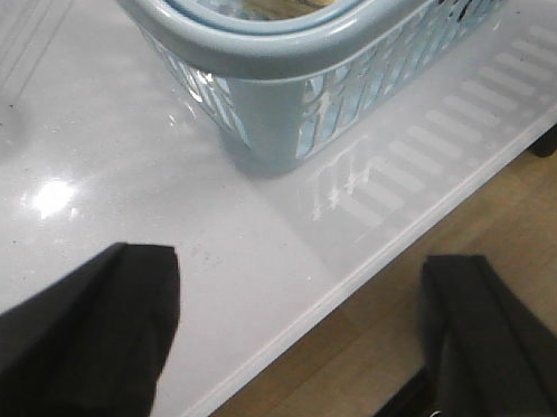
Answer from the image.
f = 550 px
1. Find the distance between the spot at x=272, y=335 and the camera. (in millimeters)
340 mm.
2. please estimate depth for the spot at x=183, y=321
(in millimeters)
345 mm.
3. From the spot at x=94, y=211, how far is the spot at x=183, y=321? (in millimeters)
97 mm.
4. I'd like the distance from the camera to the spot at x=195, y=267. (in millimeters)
357 mm.
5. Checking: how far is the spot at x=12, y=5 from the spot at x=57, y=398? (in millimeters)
445 mm.
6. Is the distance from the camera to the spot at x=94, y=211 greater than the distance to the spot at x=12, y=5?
No.
